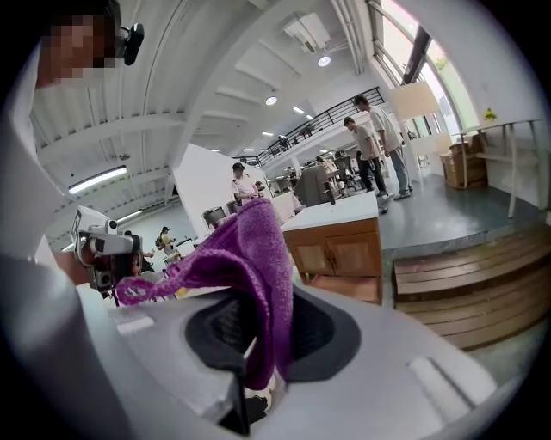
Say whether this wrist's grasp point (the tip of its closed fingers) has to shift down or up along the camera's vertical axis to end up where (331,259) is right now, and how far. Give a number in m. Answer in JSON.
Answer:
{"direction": "down", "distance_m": 0.202}

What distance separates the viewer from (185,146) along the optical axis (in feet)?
7.18

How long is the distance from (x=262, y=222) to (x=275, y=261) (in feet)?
0.08

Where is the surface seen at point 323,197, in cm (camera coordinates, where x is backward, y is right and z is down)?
(-142.9, 53.5, -25.0)

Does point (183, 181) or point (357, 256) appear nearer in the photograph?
point (357, 256)

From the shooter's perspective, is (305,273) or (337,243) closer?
(337,243)

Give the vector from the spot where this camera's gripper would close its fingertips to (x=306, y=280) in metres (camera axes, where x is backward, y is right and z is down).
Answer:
(-0.922, 0.258, 0.469)

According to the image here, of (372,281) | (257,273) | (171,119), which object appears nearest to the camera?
(257,273)

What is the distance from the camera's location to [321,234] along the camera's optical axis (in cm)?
75.3

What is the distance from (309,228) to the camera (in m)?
0.79

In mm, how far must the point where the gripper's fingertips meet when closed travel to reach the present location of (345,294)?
1122

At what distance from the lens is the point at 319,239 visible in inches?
30.38

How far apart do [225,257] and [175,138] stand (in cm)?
323.2

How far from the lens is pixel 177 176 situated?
283.6 centimetres

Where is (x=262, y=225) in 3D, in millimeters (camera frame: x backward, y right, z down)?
(-79, -9, 4)

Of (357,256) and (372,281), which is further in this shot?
(372,281)

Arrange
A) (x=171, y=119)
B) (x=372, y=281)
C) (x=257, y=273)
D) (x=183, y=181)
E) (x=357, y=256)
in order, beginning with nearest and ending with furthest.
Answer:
(x=257, y=273) < (x=357, y=256) < (x=372, y=281) < (x=171, y=119) < (x=183, y=181)

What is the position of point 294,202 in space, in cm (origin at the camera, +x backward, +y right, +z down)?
(-221.7, 31.8, -28.9)

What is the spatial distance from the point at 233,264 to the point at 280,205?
184.0 cm

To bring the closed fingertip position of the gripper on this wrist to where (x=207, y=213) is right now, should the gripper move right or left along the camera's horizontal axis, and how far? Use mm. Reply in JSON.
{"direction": "left", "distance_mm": 1896}

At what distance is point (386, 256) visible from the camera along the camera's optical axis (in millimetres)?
930

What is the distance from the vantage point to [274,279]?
0.241 ft

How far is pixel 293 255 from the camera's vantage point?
0.96 m

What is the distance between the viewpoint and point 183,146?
2.15 meters

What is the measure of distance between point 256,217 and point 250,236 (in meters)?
0.01

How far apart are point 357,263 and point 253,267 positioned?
31.96 inches
